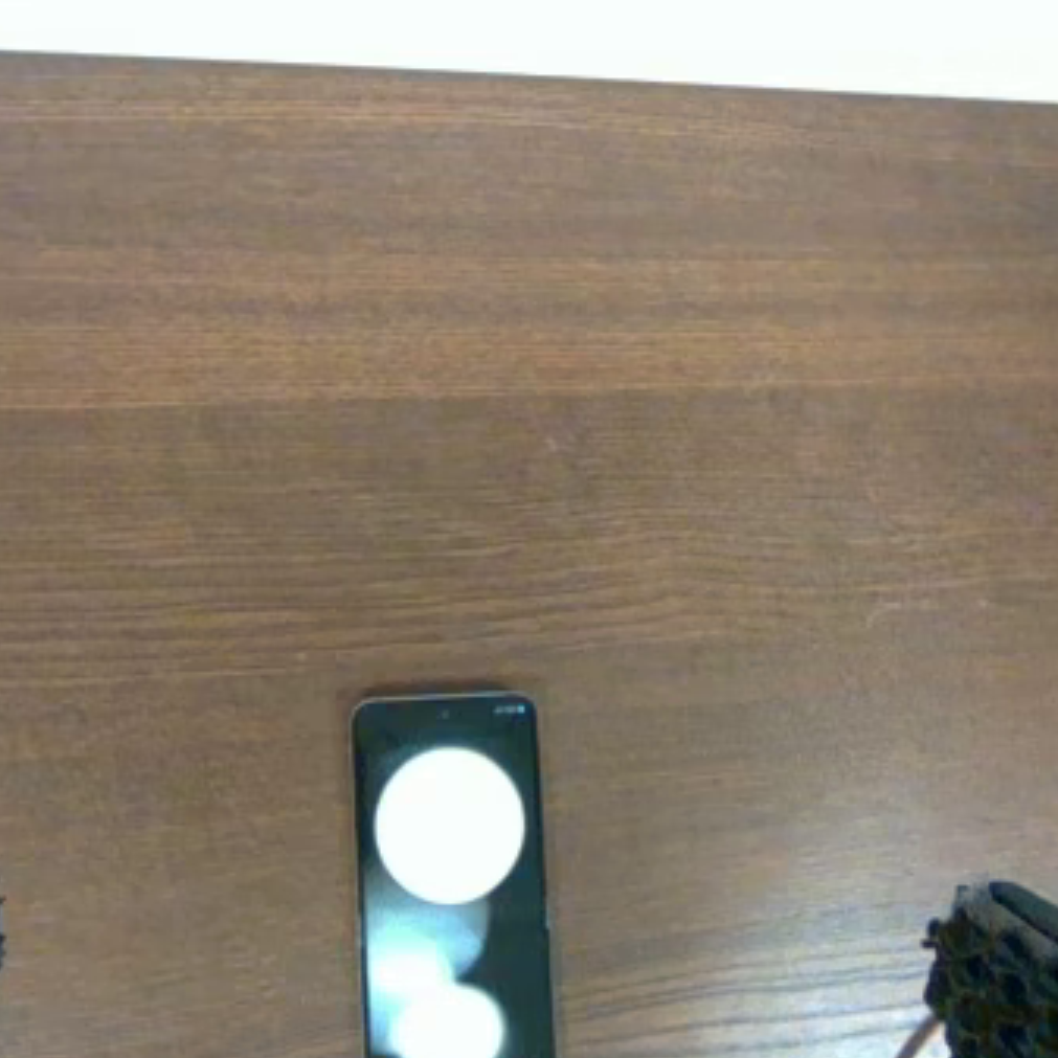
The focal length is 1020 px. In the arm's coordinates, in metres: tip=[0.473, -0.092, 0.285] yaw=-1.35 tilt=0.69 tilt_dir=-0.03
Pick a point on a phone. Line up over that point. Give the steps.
Phone: pixel (447, 764)
Spot straight below the gripper: (318, 818)
Error right in the image ≈ 0.047 m
Error up in the image ≈ 0.020 m
Image right, in the arm's axes = (cos(yaw), sin(yaw)) = (cos(-1.35), sin(-1.35)) = (0.219, -0.976)
Image up, in the arm's axes = (-sin(yaw), cos(yaw)) = (0.976, 0.219)
Move = error right × image right + error up × image up = 0.047 × (0.219, -0.976) + 0.020 × (0.976, 0.219) = (0.030, -0.041) m
Goal = tip + move = (0.473, -0.092) + (0.030, -0.041) = (0.503, -0.133) m
Distance to move = √(0.030² + (-0.041)²) = 0.051 m
Already lined up (within 0.02 m)? 0.051 ≥ 0.02, so no
